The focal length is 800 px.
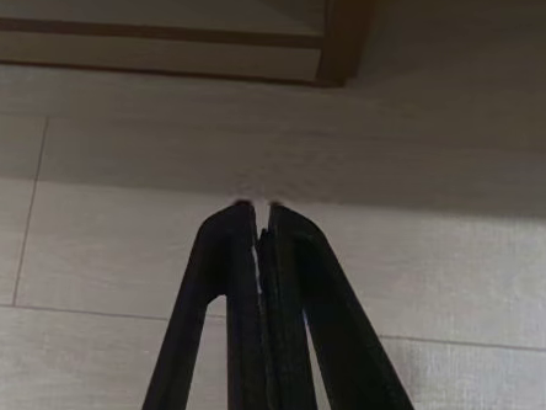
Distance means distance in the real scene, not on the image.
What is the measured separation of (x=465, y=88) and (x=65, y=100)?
393 millimetres

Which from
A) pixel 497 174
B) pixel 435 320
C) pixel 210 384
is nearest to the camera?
pixel 210 384

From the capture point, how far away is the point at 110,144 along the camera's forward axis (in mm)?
770

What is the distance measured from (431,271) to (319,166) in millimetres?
142

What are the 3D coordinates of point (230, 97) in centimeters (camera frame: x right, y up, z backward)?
(-4.4, 10.5, -79.9)

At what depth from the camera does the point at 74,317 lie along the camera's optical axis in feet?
2.28

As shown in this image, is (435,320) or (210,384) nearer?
(210,384)

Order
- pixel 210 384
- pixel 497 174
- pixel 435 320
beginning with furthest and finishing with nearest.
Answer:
pixel 497 174 → pixel 435 320 → pixel 210 384

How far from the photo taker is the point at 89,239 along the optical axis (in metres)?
0.73

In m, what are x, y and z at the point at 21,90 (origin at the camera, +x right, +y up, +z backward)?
(-0.252, 0.115, -0.788)

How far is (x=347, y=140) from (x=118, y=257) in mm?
246

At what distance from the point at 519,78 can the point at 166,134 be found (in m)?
0.35

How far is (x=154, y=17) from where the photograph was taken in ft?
2.44

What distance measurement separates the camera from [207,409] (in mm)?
653

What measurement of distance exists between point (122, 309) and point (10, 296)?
0.336ft

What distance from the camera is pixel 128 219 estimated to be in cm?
73.8

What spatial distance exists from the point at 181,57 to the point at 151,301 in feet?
0.78

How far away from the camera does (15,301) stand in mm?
698

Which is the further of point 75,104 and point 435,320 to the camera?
point 75,104

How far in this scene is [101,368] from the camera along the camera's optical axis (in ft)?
2.22

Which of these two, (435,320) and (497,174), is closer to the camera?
(435,320)

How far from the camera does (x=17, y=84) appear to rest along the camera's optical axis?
0.79 metres

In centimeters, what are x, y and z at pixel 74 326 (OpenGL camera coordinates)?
(-17.7, -10.7, -69.2)
